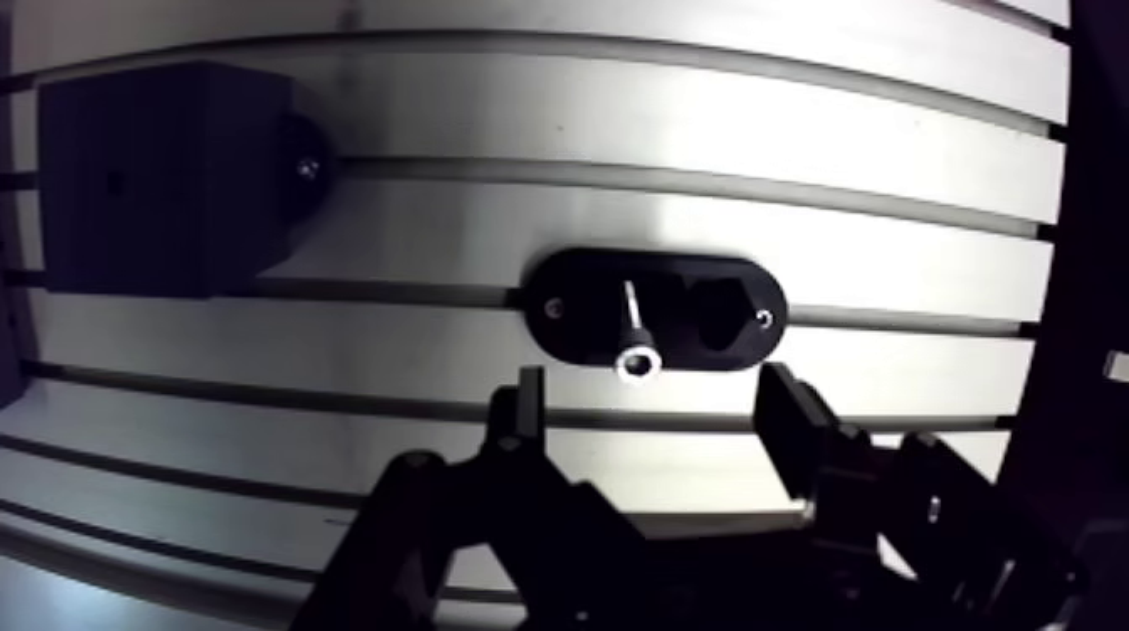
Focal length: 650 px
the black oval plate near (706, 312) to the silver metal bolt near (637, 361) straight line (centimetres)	3.3
